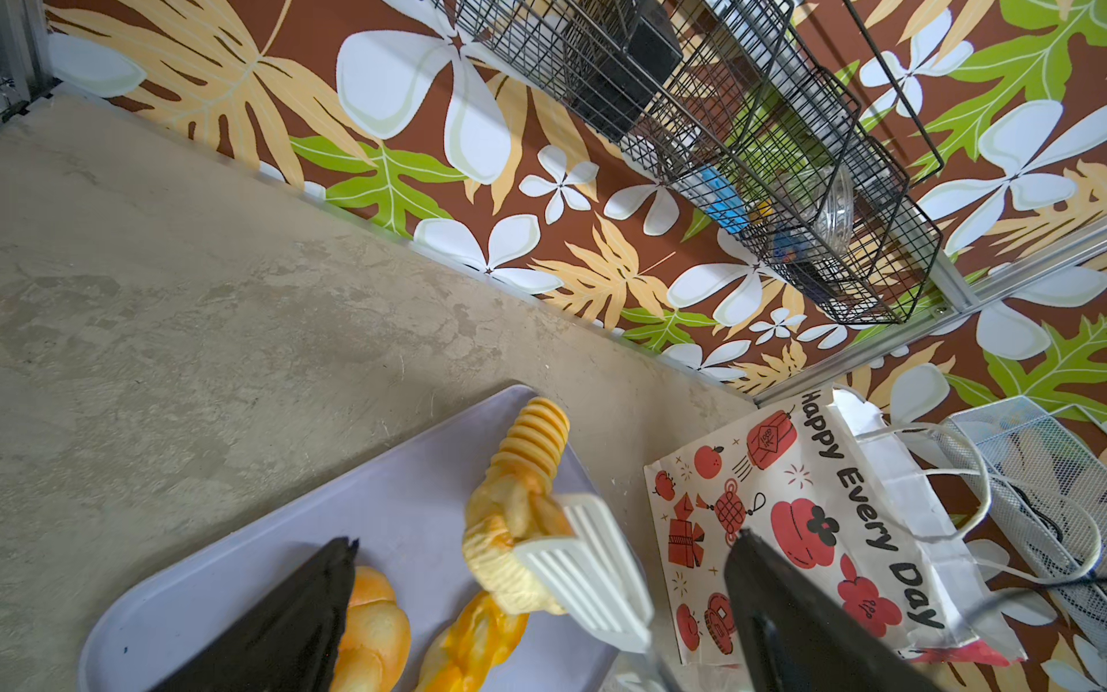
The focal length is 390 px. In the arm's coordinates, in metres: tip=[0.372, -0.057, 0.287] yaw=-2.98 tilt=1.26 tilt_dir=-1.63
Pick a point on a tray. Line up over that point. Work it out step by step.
Tray: at (394, 503)
Spot straight below the gripper: (320, 652)
Gap right in the image ≈ 0.023 m
Gap up in the image ≈ 0.097 m
Image right, in the arm's axes = (cos(yaw), sin(yaw)) = (cos(-2.98), sin(-2.98)) = (-0.987, -0.161)
Image up, in the arm's axes = (-sin(yaw), cos(yaw)) = (0.161, -0.987)
Move = gap right · image right + gap up · image up = 0.023 · (-0.987, -0.161) + 0.097 · (0.161, -0.987) = (-0.007, -0.099) m
Target = tip + move = (0.372, -0.057) + (-0.007, -0.099) = (0.365, -0.156) m
Distance to move = √((-0.007)² + (-0.099)²) = 0.099 m
Lined up before moving (within 0.02 m)? 0.099 ≥ 0.02, so no
